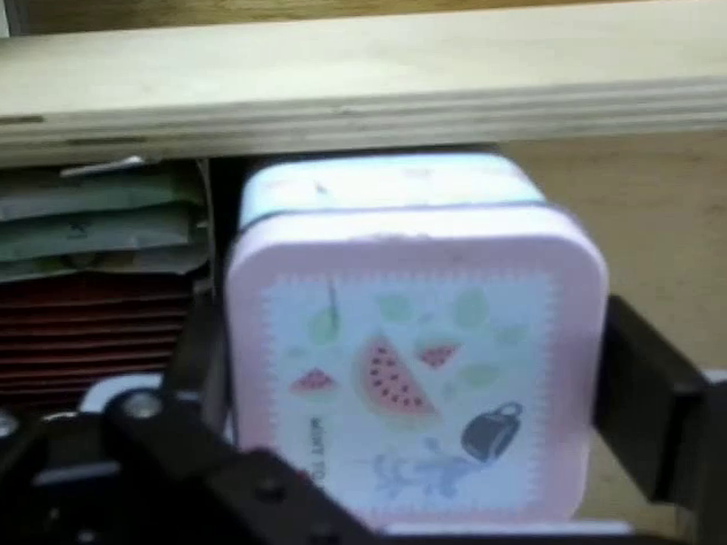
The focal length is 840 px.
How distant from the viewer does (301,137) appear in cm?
17.6

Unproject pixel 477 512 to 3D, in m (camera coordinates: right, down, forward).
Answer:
(0.021, 0.045, 0.164)

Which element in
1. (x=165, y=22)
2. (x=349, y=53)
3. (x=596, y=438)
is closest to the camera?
(x=349, y=53)

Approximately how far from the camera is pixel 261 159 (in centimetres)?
17.8

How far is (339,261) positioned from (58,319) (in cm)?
9.2

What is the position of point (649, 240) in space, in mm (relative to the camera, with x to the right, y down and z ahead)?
(92, -11, 292)

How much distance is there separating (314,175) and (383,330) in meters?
0.034

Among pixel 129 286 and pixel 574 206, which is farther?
pixel 574 206

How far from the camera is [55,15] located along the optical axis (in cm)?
72.5

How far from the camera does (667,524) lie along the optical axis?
34.1 centimetres

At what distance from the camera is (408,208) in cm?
14.8

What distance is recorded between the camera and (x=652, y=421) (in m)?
0.147

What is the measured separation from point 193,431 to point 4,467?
0.079 ft

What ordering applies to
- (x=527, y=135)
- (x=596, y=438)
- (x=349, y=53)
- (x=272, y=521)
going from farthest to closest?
(x=596, y=438), (x=349, y=53), (x=527, y=135), (x=272, y=521)

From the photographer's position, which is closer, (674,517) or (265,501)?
(265,501)

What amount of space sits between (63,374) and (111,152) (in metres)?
0.063

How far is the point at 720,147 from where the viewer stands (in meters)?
0.281

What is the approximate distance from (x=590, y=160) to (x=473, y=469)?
147 millimetres

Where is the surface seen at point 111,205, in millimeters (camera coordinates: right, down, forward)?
(-58, -15, 186)

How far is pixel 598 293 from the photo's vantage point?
14.9cm

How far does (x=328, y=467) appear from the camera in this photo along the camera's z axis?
0.157 meters

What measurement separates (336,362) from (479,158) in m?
0.053

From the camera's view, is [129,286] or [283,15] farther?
[283,15]
